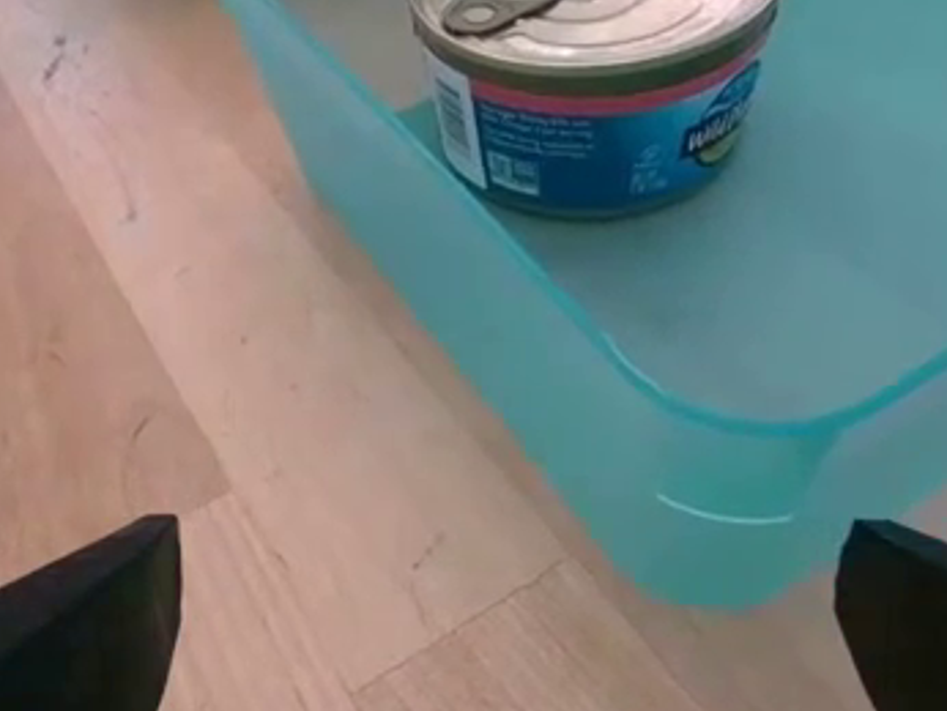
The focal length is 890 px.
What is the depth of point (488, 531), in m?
0.170
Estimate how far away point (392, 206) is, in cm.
16.9
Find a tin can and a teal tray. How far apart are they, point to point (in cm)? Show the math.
Tin can: pixel (589, 4), depth ≈ 19.7 cm
Teal tray: pixel (754, 356), depth ≈ 18.5 cm
Gap across the image ≈ 8.6 cm
Depth gap = 19.7 − 18.5 = 1.2 cm
Distance = √(gap across the image² + depth gap²) = √(8.6² + 1.2²) = 8.7 cm
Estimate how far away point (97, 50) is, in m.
0.306
